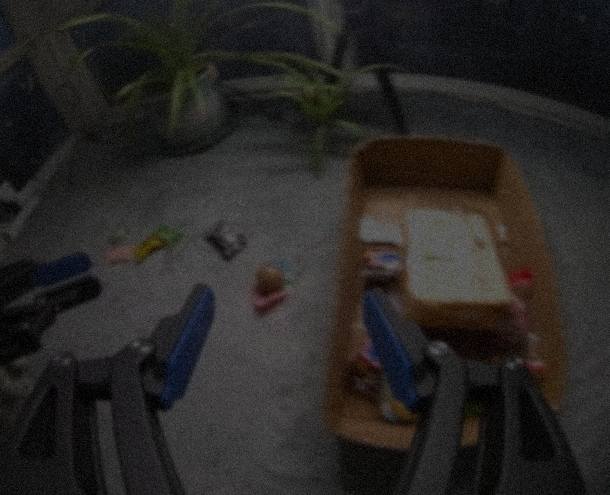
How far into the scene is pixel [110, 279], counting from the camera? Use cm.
30.5 centimetres.
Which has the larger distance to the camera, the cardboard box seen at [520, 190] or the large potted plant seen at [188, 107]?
The large potted plant.
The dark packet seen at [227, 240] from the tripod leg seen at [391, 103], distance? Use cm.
25.9 centimetres.
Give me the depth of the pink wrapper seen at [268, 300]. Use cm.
25.7 centimetres.
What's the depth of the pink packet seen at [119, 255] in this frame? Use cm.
32.0 centimetres.
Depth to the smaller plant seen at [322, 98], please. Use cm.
29.5 centimetres.
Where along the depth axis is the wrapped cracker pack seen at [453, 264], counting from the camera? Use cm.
18.2 centimetres.
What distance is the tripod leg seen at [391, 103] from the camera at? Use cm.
31.2 centimetres.
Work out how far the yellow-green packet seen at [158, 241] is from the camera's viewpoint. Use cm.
31.5 centimetres.
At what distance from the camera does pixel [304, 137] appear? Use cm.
38.2 centimetres.
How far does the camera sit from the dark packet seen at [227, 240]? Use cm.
30.0 centimetres.
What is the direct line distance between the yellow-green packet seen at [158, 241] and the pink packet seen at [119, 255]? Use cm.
7.0 centimetres.
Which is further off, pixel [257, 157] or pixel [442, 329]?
Pixel [257, 157].
